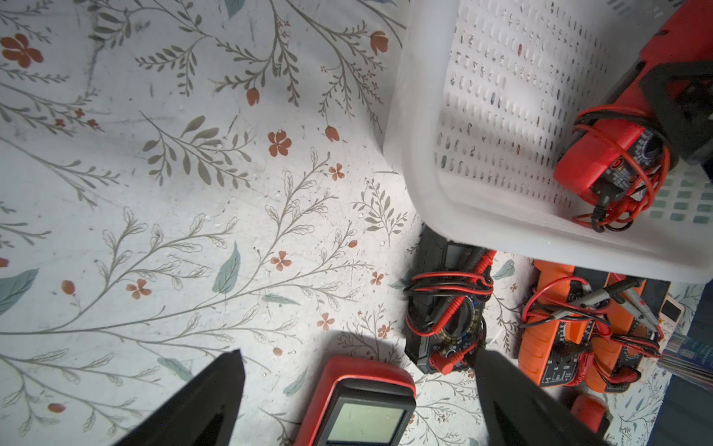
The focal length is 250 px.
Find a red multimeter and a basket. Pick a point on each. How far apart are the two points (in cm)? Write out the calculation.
Red multimeter: at (362, 404), depth ≈ 19.6 cm
Basket: at (531, 61), depth ≈ 23.6 cm
Difference across the image ≈ 32.0 cm
Depth difference = 23.6 − 19.6 = 4.0 cm
Total distance = √(difference across the image² + depth difference²) = √(32.0² + 4.0²) = 32.2 cm
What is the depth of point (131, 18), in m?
0.14
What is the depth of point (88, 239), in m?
0.15
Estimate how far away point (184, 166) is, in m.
0.16
